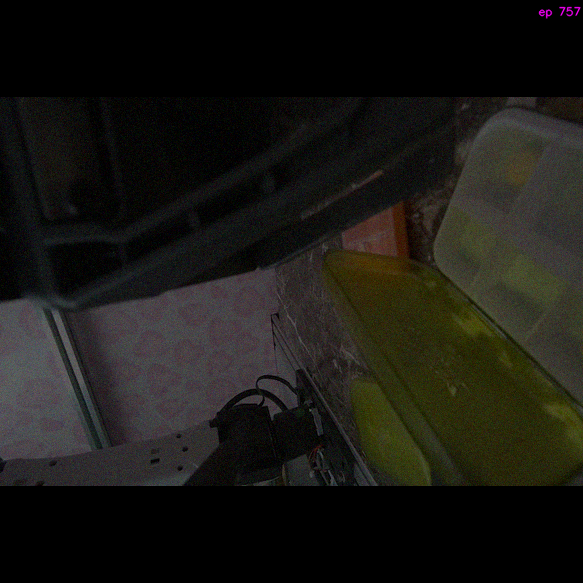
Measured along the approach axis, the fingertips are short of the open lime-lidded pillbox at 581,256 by 2.0 centimeters.
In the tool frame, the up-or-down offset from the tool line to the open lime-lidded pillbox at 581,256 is 6.1 centimeters up.
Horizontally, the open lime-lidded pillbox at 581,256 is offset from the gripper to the right.
